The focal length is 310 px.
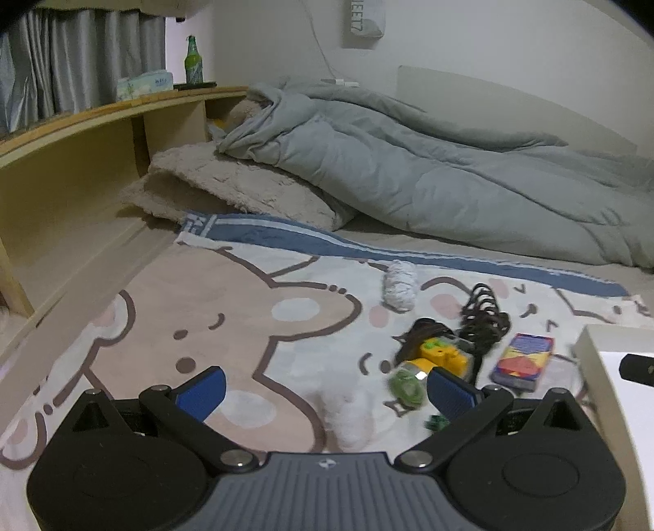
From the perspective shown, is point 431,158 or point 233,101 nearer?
point 431,158

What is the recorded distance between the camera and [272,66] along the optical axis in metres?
0.91

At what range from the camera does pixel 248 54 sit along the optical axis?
2.889ft

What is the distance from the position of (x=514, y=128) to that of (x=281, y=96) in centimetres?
78.8

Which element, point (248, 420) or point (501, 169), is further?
point (501, 169)

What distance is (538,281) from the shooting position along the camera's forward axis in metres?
0.45

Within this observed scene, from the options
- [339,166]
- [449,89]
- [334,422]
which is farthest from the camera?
[449,89]

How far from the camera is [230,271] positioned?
1.536 feet

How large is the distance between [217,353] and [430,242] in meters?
0.48

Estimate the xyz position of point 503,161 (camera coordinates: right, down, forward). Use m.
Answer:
(0.459, -0.356, 0.636)

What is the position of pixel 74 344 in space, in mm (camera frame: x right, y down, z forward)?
(-322, 58, 287)

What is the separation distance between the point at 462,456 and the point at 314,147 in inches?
23.03

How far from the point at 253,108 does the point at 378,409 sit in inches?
24.09

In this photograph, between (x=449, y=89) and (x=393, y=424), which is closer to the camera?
(x=393, y=424)

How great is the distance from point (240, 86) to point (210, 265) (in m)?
0.85

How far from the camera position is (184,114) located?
0.74 m

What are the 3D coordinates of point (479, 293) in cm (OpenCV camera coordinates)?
(20.5, -0.6, 37.3)

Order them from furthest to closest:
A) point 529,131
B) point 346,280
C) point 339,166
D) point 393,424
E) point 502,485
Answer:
point 529,131
point 339,166
point 346,280
point 393,424
point 502,485

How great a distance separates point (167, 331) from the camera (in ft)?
1.17

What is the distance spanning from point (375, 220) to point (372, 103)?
0.36m

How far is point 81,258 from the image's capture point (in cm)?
46.9

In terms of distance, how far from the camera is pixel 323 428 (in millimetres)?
285

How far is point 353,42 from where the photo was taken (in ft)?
2.65
